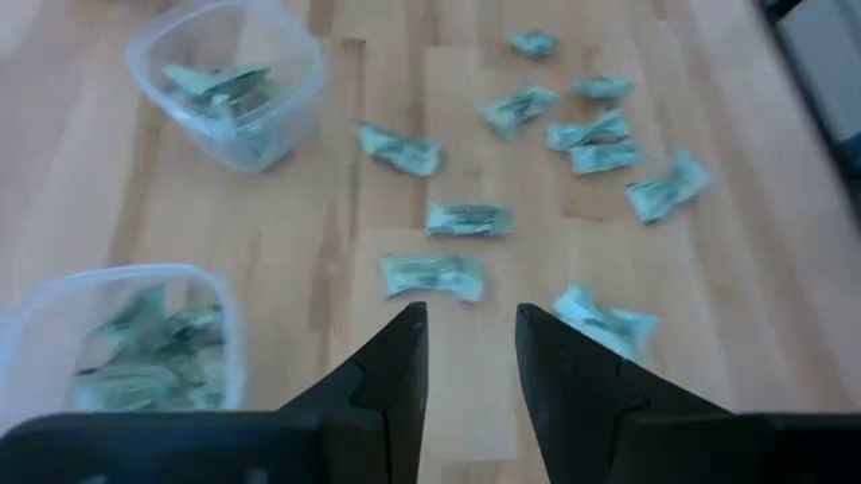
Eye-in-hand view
Left of the end effector or right of it, where's the pale green-and-white wrapper at pixel 417,273?

left

How far in front of the tool tip does the pale green-and-white wrapper at pixel 417,273 sit along the gripper's pointing direction, ignoring sideways offset? Use cm.

13 centimeters

